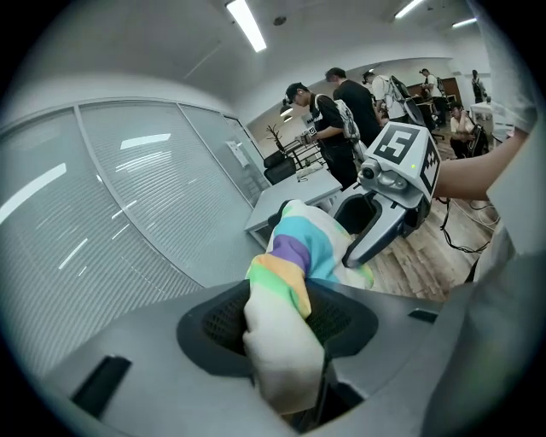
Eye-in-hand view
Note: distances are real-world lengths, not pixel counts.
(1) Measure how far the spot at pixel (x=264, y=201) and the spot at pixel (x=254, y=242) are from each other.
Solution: Around 1.8 feet, point to point.
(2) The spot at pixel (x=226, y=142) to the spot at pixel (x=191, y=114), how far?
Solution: I'd say 2.0 feet.
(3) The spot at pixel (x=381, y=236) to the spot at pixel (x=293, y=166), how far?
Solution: Around 6.3 feet, point to point.
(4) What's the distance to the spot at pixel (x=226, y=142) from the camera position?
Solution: Approximately 5.5 feet.
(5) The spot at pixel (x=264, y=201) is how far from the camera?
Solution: Roughly 5.3 feet.
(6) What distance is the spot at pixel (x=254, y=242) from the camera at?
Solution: 4.6 feet.
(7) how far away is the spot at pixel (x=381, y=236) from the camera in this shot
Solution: The spot at pixel (x=381, y=236) sits about 0.4 feet away.
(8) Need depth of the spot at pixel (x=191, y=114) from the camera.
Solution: Maybe 3.8 feet.
